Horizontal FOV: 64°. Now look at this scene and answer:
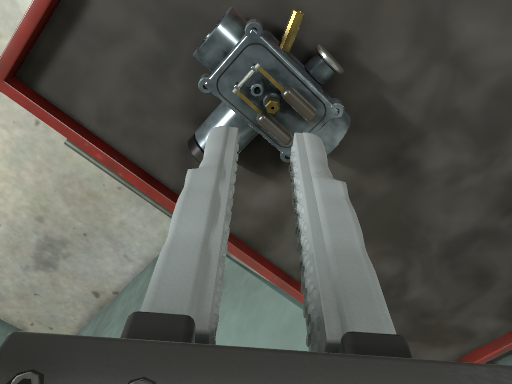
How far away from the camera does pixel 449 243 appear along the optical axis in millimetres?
325

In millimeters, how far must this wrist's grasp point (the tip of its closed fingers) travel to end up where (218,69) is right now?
73

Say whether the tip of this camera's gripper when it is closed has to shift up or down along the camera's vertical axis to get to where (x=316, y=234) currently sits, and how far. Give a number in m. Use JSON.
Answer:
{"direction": "down", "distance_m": 0.029}

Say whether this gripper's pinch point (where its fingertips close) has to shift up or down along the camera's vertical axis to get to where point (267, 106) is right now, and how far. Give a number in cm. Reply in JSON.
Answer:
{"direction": "up", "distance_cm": 2.7}

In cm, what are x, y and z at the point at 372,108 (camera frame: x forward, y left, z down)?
(26.8, -7.6, -5.4)

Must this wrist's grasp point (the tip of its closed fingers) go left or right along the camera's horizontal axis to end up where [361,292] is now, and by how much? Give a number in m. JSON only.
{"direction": "right", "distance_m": 0.019}

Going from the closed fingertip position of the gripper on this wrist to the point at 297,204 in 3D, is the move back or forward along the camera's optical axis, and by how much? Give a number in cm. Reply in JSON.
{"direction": "back", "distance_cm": 3.6}

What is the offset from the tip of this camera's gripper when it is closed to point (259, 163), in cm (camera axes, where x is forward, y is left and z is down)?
(12.4, 0.1, -0.2)

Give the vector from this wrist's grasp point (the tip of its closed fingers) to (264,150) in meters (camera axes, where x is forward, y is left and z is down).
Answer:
(0.119, -0.002, -0.011)

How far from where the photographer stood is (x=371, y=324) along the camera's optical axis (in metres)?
0.081

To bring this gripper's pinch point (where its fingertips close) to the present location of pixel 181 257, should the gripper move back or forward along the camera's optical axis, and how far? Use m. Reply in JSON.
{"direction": "back", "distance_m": 0.074}

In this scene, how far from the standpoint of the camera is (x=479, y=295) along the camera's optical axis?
354mm

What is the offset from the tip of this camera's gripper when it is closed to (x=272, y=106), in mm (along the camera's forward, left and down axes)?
(45, -5, -27)

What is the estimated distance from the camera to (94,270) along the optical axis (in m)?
1.636

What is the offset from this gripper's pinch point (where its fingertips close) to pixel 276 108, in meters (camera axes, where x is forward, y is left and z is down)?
(0.046, -0.007, -0.026)

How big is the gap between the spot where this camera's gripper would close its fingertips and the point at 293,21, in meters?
0.092

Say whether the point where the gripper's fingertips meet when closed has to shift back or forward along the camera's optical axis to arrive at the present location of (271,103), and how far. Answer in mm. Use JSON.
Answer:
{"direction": "forward", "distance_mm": 45}
